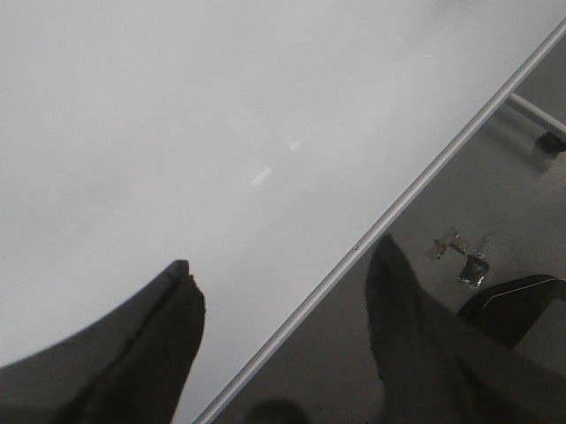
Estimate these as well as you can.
Input: Of the spot at pixel x=321, y=150 and the spot at pixel x=191, y=165, is the latter farther from the camera? (yes/no)
Output: no
Input: How far away from the viewer does the spot at pixel x=236, y=380 sit?
Output: 0.407 m
Input: Which has the larger depth value, the spot at pixel x=455, y=45 or the spot at pixel x=473, y=200?
Output: the spot at pixel x=473, y=200
Input: At what distance from the camera does the spot at pixel x=399, y=305 appear?
Output: 0.095 m
Input: Please give distance of the spot at pixel x=191, y=165 from the spot at pixel x=311, y=258.
Output: 0.159 m
Input: How much distance lies between the spot at pixel x=455, y=45 and the spot at pixel x=399, y=305, point to point?
Output: 0.367 m
Input: Estimate depth: the spot at pixel x=311, y=258.
Output: 0.403 m
Input: I need the actual distance from the spot at pixel x=321, y=150 to the spot at pixel x=473, y=200, not the on-screen one.
Output: 0.878 m
